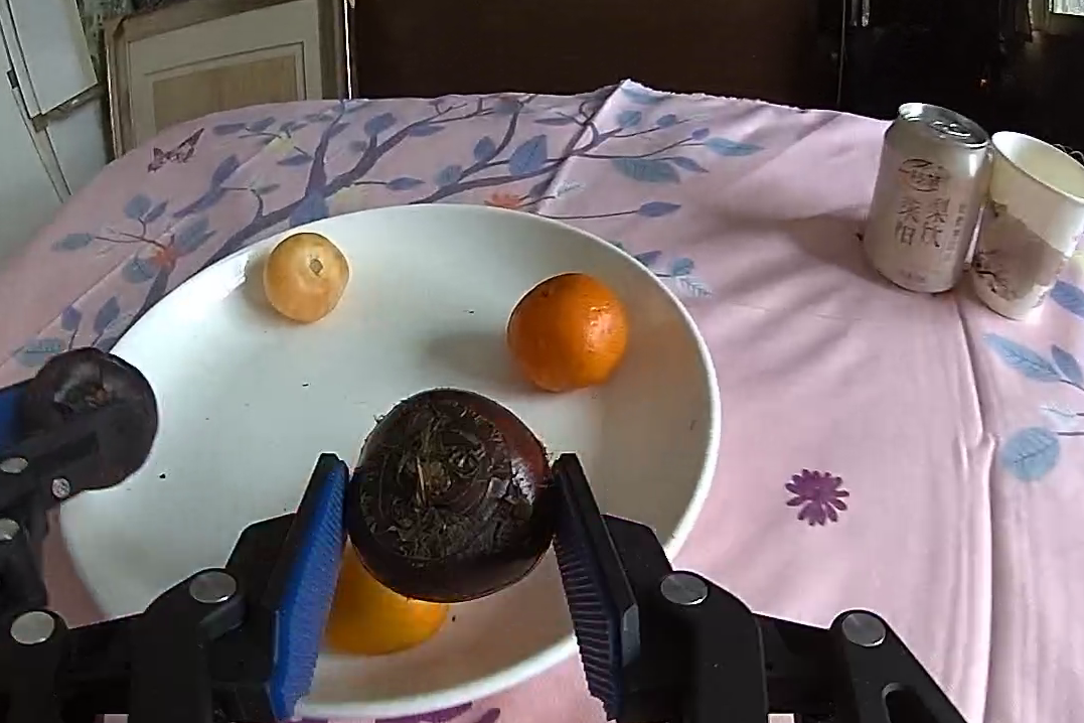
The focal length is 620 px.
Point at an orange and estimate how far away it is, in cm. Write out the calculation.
Pixel: (567, 325)
Edge pixels: (510, 352), (625, 313)
Span in pixels = √((625 − 510)² + (352 − 313)²) = 121 px
Actual span ≈ 4.6 cm
Depth = focal length × actual span / span in pixels = 620 × 4.6 / 121 = 23.6 cm
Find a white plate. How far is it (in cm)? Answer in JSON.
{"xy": [254, 390], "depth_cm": 27.2}
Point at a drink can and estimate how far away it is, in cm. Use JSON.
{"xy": [930, 189], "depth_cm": 23.3}
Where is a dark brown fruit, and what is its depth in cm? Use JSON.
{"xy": [449, 517], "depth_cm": 10.8}
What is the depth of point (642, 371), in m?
0.234
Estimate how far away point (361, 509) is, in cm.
11.3
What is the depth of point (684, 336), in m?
0.225
